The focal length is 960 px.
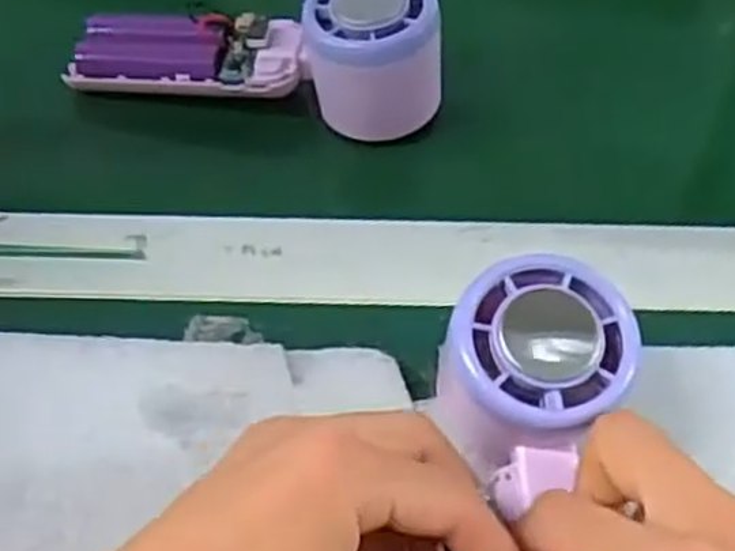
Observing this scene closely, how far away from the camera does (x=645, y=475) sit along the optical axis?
259 mm

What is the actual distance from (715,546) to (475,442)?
10.0cm

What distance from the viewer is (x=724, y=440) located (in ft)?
1.078

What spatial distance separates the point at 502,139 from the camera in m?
0.935

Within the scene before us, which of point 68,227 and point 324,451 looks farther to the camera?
point 68,227

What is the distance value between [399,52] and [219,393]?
0.516ft

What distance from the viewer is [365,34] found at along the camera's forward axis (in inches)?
15.25

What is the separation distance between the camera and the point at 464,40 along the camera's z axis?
0.897 meters

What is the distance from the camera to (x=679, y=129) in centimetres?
89.5

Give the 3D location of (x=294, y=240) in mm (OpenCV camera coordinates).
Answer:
(-29, -14, 385)

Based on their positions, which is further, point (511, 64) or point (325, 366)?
point (511, 64)

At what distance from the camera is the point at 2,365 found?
1.093ft

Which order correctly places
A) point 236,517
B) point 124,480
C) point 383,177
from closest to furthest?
1. point 236,517
2. point 124,480
3. point 383,177

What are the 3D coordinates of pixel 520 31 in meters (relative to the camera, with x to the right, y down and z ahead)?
(0.142, -0.226, 0.889)

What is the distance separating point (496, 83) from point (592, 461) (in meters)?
0.689

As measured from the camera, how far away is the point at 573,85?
35.60 inches

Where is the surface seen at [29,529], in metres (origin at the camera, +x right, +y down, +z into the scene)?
(-0.108, 0.082, 0.303)

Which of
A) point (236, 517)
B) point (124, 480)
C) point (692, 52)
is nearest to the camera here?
point (236, 517)

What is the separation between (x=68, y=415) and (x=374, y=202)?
65.2 cm

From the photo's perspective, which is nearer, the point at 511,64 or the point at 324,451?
the point at 324,451

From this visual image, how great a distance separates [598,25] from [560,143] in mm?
116

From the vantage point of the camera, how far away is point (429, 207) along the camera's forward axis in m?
0.956

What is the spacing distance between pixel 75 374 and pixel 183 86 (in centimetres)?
14.5
